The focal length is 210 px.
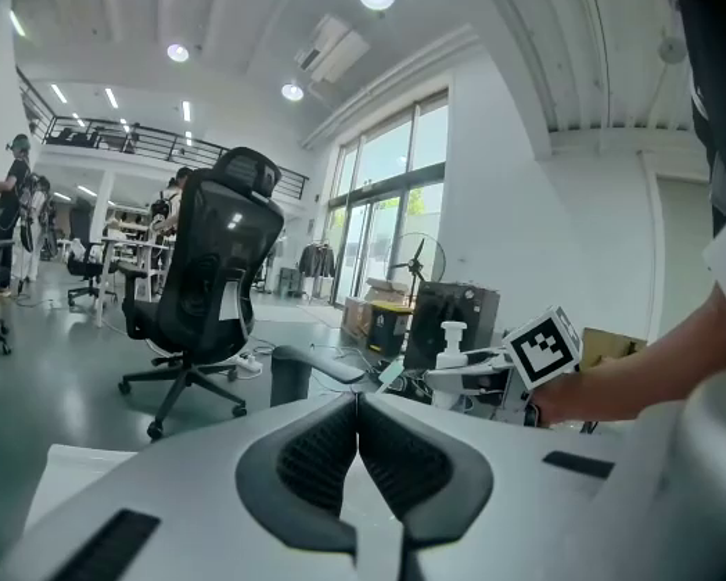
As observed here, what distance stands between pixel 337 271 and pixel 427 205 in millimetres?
2689

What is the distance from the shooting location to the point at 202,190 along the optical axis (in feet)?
1.818

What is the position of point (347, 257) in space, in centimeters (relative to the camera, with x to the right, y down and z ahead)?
(-38.1, -80.1, 497.0)

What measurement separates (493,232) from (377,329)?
1796 mm

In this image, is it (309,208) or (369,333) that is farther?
(309,208)

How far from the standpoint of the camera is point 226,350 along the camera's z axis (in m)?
0.827

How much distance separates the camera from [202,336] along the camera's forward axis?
0.669 m

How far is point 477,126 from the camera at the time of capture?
2.329 metres

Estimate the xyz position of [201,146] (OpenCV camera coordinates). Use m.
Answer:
(-4.248, -3.852, 4.065)

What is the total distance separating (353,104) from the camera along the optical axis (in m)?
4.222

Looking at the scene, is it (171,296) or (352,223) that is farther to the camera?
(352,223)

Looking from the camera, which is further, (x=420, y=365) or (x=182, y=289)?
(x=420, y=365)

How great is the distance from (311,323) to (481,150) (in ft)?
11.581

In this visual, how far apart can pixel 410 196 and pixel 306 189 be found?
13.697 ft

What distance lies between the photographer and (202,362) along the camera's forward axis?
0.729 metres

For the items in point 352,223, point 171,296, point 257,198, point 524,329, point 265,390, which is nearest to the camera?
point 524,329

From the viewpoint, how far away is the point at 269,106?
470.8cm

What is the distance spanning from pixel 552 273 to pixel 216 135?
7529 millimetres

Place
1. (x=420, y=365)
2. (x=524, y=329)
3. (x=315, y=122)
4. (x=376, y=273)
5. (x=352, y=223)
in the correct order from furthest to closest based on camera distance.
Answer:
(x=315, y=122) > (x=352, y=223) > (x=376, y=273) > (x=420, y=365) > (x=524, y=329)

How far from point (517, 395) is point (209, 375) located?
155.6 centimetres

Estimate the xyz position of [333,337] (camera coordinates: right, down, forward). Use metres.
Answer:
(-0.393, 0.625, 2.707)

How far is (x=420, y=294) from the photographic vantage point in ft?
6.382

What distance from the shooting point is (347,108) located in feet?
14.381
